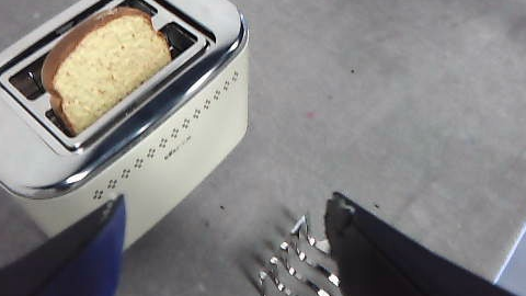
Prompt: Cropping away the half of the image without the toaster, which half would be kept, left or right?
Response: left

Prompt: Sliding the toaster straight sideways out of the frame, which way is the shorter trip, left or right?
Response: left

